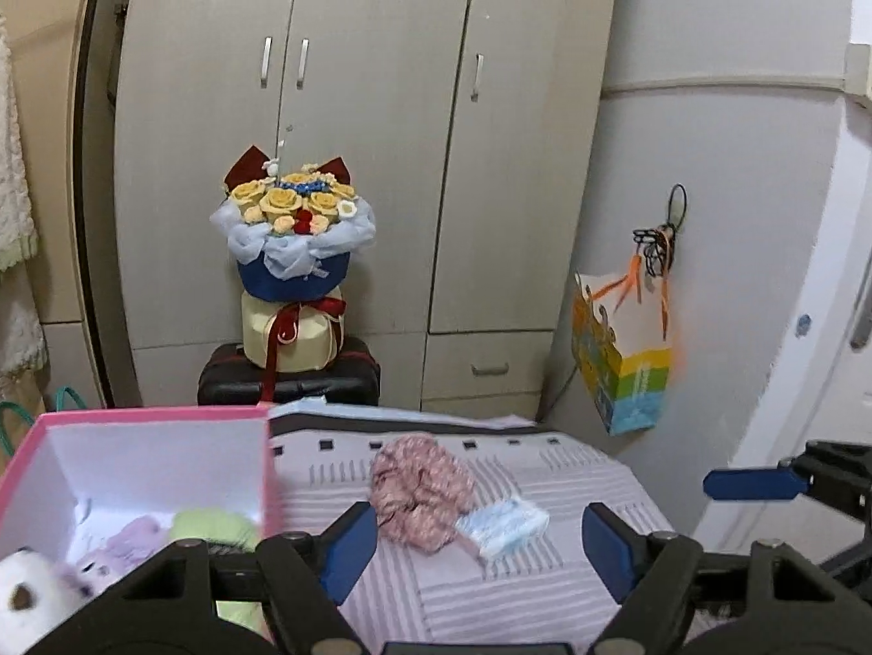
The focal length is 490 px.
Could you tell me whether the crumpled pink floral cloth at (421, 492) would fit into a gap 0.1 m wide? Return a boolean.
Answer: True
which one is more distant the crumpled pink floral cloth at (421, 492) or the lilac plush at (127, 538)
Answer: The crumpled pink floral cloth
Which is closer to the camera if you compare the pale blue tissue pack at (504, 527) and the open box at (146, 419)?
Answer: The open box
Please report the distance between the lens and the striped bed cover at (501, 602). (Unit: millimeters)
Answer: 354 mm
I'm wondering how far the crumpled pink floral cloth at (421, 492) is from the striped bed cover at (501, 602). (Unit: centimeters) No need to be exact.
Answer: 11 cm
